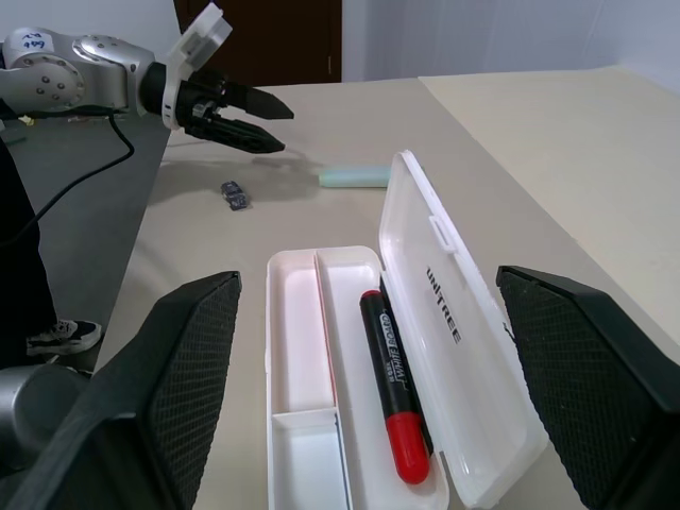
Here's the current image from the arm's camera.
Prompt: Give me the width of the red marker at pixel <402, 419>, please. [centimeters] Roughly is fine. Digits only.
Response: 2

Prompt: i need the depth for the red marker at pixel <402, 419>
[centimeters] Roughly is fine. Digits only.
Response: 22

